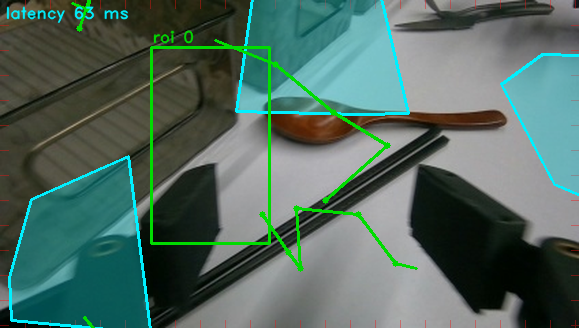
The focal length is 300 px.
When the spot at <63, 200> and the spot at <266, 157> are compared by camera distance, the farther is the spot at <266, 157>.
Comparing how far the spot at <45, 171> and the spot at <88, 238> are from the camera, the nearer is the spot at <88, 238>.
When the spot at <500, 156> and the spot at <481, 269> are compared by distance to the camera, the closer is the spot at <481, 269>.
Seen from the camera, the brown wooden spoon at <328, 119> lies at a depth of 203 mm.
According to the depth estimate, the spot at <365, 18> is 328 mm from the camera.
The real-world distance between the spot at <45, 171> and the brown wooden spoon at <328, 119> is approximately 177 mm.
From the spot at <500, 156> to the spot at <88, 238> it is 262 mm.
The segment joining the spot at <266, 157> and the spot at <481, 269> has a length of 143 mm.
